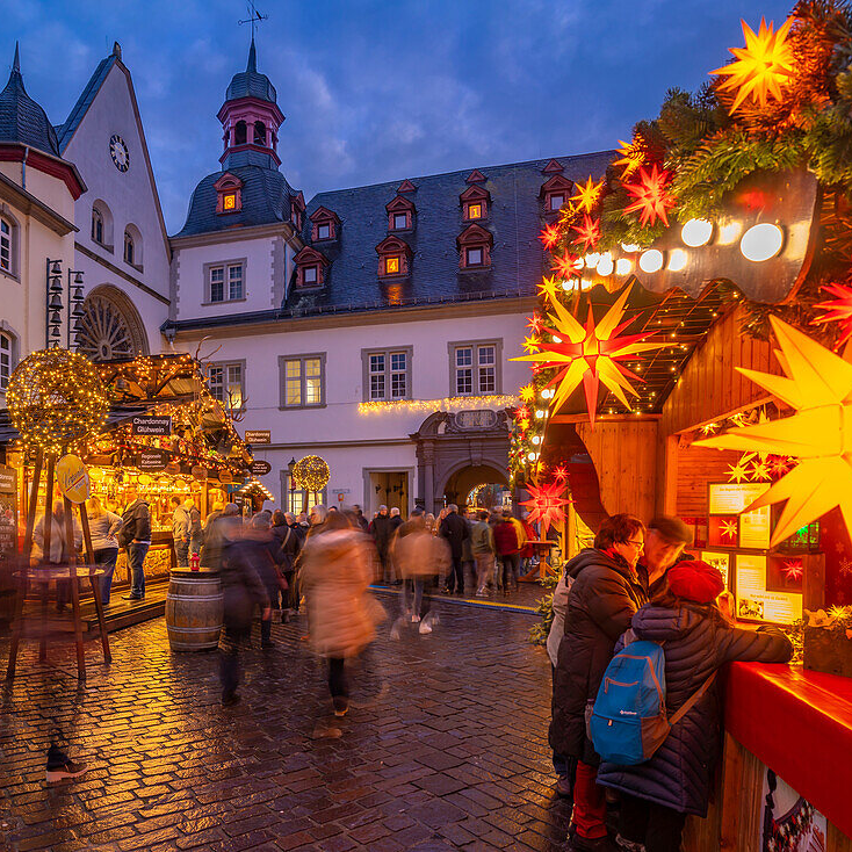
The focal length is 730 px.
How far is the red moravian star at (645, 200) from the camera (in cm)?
318.0
